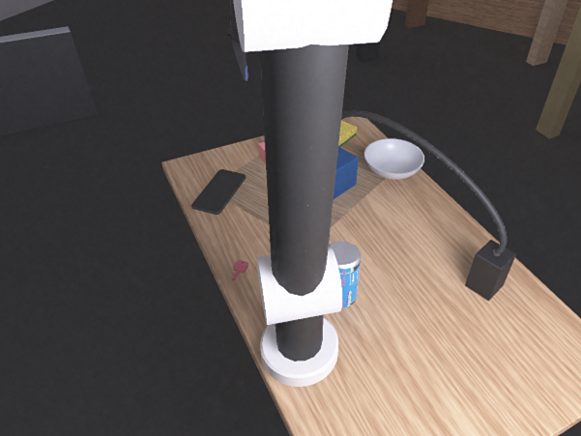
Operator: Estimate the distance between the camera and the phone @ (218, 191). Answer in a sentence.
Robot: The range from the camera to the phone @ (218, 191) is 1194 mm.
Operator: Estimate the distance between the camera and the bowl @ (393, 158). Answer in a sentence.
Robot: The range from the camera to the bowl @ (393, 158) is 1282 mm.
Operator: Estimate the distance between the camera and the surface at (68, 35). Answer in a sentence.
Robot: The range from the camera to the surface at (68, 35) is 2578 mm.
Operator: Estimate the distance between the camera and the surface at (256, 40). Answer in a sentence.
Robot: The range from the camera to the surface at (256, 40) is 380 mm.
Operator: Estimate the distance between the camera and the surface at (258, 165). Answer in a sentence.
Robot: The range from the camera to the surface at (258, 165) is 1279 mm.
